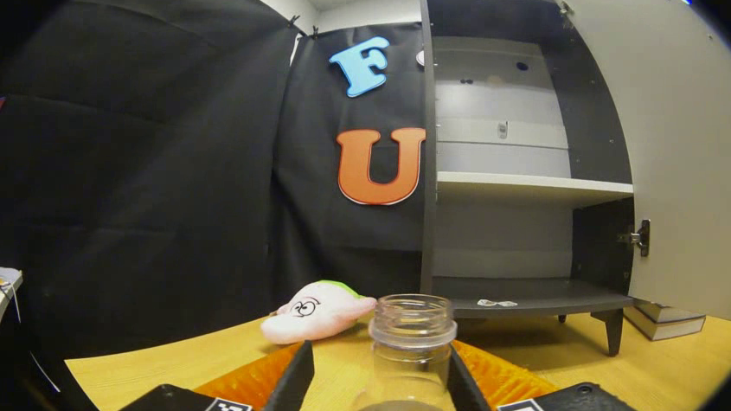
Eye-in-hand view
Query: How far back from the lens is the pink plush toy located at (313,312)? Round it. Reply in plain English.
Result: It's roughly 45 cm from the lens.
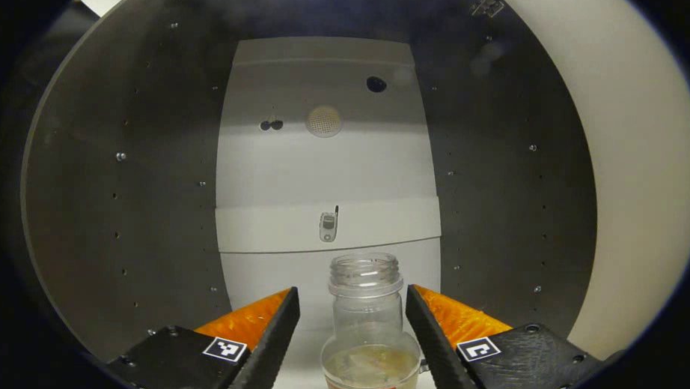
Query: How far back from the lens is point (519,275)? Round it. Reply in plain English.
Result: It's roughly 18 cm from the lens.
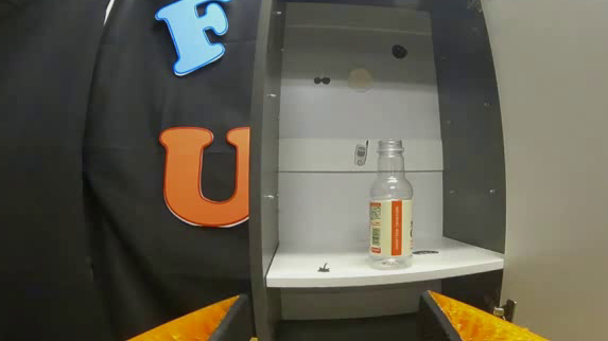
Query: How far back from the lens is the white shelf located at (349,267)? Round it. Reply in plain English.
Result: It's roughly 44 cm from the lens.
